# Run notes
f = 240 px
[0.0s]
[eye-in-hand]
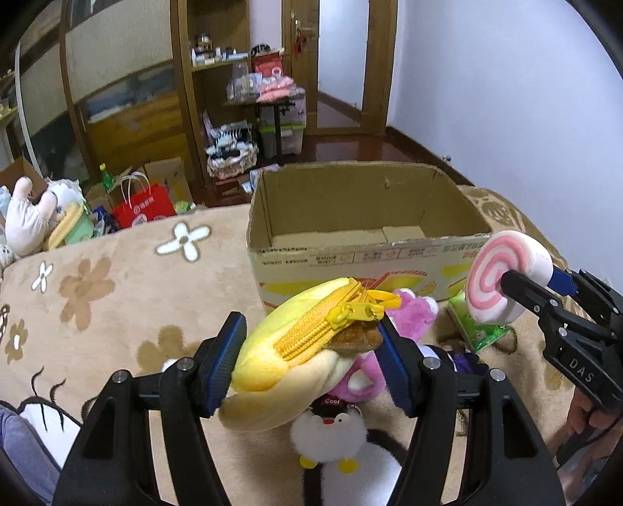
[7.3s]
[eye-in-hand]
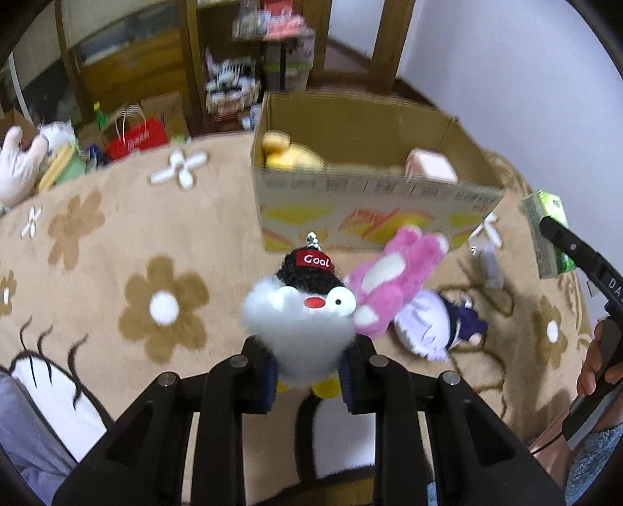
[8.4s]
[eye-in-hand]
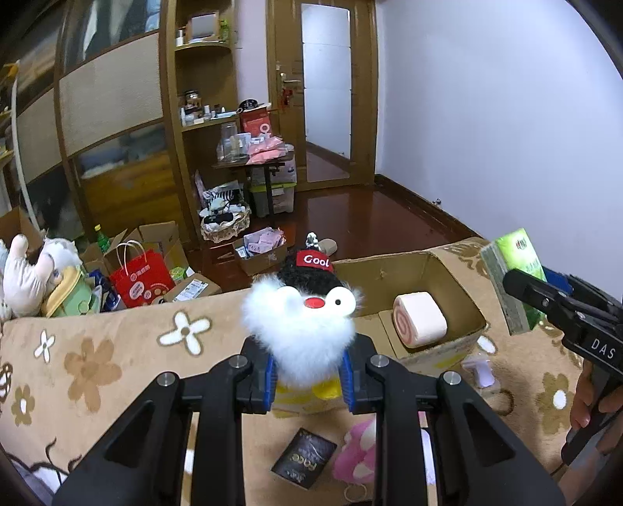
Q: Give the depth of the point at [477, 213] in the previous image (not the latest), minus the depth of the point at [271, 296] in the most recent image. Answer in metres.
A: 0.101 meters
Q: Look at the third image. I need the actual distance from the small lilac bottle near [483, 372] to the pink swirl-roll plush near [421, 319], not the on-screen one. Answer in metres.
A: about 0.131 meters
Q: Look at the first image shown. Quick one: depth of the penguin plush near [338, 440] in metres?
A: about 0.145 meters
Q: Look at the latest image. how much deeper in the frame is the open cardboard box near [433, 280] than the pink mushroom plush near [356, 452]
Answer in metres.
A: about 0.139 meters
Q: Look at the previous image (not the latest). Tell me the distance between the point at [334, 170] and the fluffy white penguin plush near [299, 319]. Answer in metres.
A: about 0.109 meters
